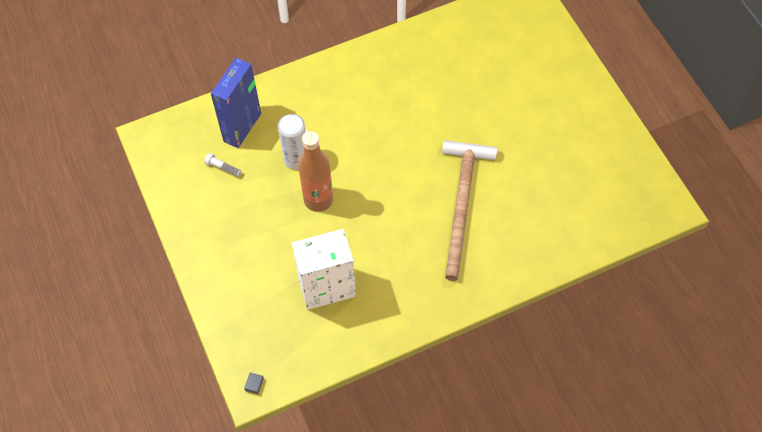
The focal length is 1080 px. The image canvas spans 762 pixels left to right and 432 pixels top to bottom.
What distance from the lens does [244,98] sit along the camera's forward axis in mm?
2152

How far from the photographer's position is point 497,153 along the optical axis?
7.276ft

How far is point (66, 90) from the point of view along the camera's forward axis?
3387 millimetres

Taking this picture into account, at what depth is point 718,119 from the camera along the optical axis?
10.857 feet

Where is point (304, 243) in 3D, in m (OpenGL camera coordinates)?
(-0.139, -0.049, -1.945)

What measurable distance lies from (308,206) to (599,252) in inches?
22.91

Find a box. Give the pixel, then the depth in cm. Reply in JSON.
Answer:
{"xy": [324, 268], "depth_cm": 192.4}

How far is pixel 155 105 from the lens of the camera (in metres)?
3.356

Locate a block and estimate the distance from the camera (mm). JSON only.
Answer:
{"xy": [253, 383], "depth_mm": 1978}

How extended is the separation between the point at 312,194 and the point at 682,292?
4.559ft

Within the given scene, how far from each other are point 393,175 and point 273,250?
0.290 metres

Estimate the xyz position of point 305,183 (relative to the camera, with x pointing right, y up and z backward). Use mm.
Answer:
(-146, 63, -2068)

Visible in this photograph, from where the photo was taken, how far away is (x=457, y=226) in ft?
6.930

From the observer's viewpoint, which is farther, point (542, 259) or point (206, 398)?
point (206, 398)

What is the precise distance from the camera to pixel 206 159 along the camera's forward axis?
2.194 m

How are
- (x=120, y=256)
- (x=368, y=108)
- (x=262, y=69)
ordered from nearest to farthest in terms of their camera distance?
(x=368, y=108) → (x=120, y=256) → (x=262, y=69)

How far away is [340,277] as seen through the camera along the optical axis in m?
1.976

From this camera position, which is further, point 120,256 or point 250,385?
point 120,256

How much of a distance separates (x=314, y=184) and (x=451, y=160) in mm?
317
